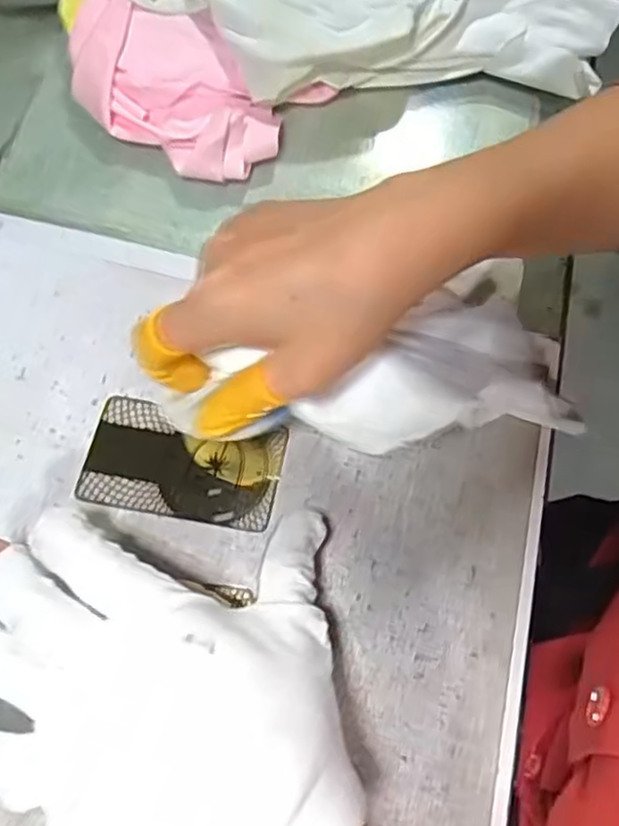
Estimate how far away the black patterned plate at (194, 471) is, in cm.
30.7
